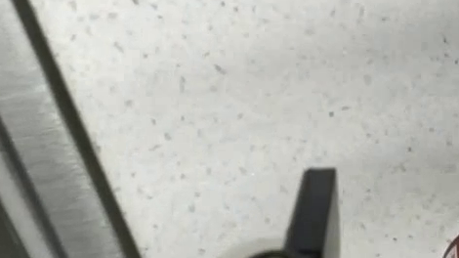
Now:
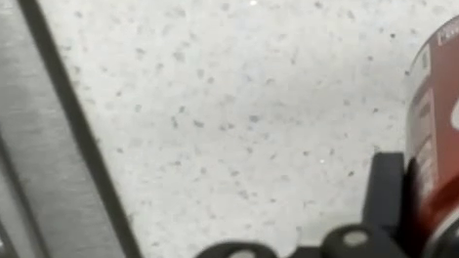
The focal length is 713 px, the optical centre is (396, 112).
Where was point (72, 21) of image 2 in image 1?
[149, 230]
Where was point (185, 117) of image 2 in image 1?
out of view
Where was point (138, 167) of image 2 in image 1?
out of view
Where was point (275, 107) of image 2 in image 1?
out of view
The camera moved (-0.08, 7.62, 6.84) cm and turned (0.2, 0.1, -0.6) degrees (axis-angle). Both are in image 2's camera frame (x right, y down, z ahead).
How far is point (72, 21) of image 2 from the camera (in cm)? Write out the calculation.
Same point in image 1: (149, 230)
Lens distortion: small
Without the rotation = (149, 230) rotated by (-0.2, -0.1, 0.6) degrees = (146, 230)
Disparity in y = 230 − 21 = 209 px
Pixels from centre = 230 − 112 = 118 px
Depth = (focal length × move down − pixels from centre × move ahead) ÷ disparity = (713 × 7.62 − 118 × 6.84) ÷ 209 = (5433.06 − 807.12) ÷ 209 = 4625.94 ÷ 209 = 22.1 cm
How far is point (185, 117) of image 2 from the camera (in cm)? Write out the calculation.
Same point in image 1: out of view, so can't triangulate
Depth by eye ≈ 23.4 cm
